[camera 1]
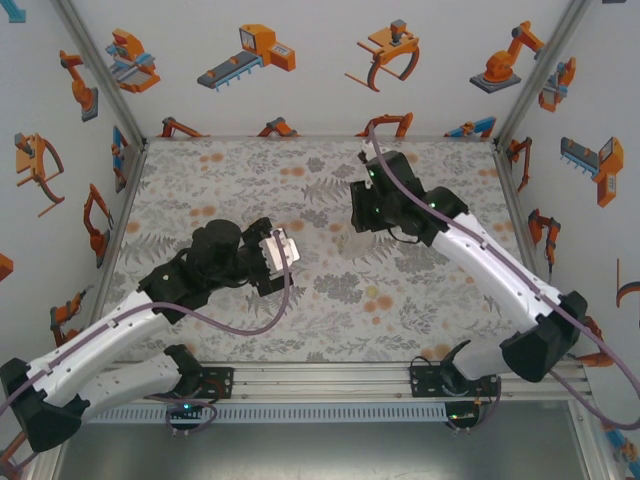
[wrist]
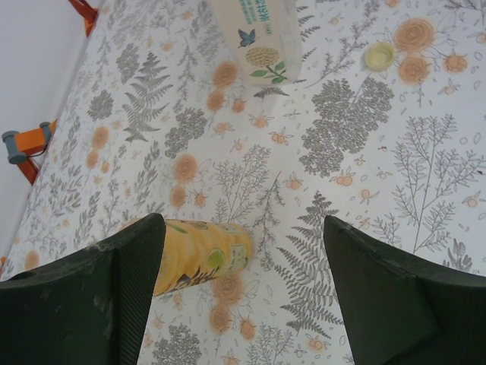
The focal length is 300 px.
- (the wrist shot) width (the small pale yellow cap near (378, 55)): 3.3 centimetres
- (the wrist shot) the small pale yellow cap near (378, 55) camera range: 34.4 centimetres
